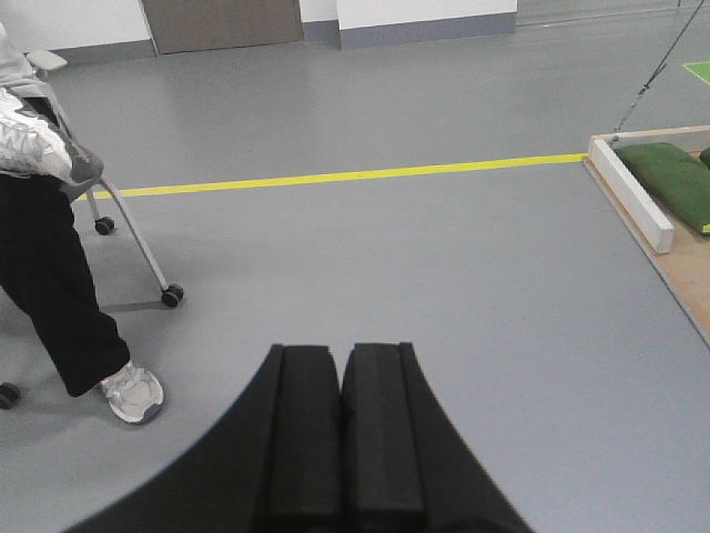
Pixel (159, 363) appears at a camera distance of 1.3m.
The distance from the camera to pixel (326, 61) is 3.0m.
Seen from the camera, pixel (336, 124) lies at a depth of 2.3m.
